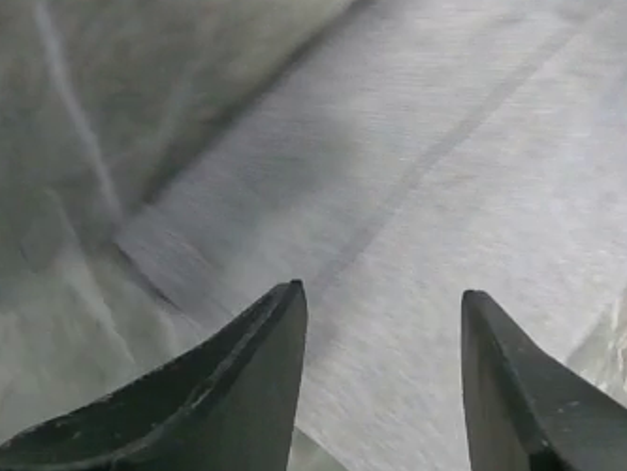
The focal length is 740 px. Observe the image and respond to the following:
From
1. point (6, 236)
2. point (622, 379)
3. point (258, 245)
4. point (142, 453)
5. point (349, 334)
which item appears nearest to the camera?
point (142, 453)

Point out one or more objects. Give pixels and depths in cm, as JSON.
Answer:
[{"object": "napkin", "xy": [526, 138], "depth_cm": 22.9}]

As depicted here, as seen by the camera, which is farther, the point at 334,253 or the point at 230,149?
the point at 334,253

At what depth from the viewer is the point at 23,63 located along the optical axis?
0.14m

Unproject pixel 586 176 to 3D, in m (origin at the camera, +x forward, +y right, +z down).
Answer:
(0.256, 0.099, -0.021)

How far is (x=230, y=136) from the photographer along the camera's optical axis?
0.17m

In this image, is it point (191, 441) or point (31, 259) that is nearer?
point (191, 441)

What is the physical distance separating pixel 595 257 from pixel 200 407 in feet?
0.76

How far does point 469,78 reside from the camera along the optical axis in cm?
20.3

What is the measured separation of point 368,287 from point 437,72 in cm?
6.4

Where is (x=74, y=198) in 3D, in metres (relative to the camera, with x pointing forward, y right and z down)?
(0.156, -0.048, -0.008)

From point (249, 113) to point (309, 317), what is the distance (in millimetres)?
64

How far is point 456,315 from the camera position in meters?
0.24

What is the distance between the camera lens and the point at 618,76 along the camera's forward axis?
0.24 metres

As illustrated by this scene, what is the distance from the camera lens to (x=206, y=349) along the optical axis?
0.11 m

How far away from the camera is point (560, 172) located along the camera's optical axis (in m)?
0.25

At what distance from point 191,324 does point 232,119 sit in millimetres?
52

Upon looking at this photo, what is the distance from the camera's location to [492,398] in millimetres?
92
